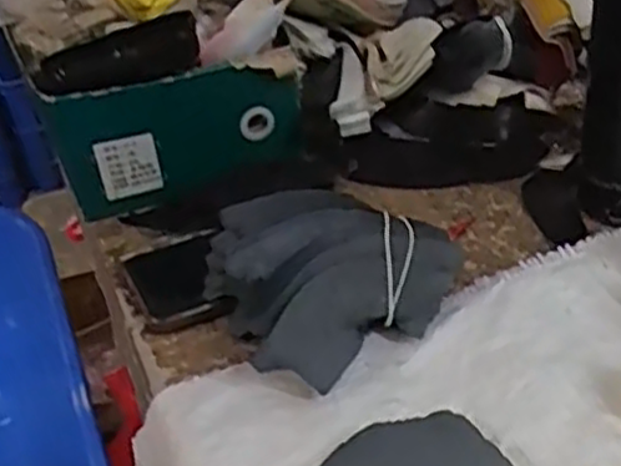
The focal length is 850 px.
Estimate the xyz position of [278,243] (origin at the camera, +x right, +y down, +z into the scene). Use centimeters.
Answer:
(-1.7, 0.6, 47.6)

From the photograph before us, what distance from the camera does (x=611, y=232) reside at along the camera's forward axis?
542 mm

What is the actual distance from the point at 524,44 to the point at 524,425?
37.3 cm

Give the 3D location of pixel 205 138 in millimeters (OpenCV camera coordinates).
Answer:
(-77, -69, 643)

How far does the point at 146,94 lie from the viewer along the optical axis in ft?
1.931

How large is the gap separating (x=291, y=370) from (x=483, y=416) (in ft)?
0.339

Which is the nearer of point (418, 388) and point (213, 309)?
point (418, 388)

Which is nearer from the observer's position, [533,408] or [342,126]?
[533,408]

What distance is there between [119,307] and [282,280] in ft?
0.493

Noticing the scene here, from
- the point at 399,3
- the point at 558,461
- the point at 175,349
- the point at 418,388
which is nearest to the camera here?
the point at 558,461

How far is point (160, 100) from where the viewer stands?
0.597 m

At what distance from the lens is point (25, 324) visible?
32.40 inches

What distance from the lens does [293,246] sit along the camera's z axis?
18.60 inches

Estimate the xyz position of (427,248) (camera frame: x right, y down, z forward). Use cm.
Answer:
(6.7, 0.9, 48.3)

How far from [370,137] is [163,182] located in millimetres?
160

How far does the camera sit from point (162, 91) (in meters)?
0.593

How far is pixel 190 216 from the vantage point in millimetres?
624

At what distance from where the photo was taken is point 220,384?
18.43 inches

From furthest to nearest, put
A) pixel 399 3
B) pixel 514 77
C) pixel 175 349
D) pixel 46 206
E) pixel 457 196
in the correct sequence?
pixel 46 206, pixel 399 3, pixel 514 77, pixel 457 196, pixel 175 349

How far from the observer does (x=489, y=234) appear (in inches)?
22.57

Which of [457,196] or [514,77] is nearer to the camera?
[457,196]

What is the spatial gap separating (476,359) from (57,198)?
104.5 centimetres

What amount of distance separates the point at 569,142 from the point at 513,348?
0.777 feet
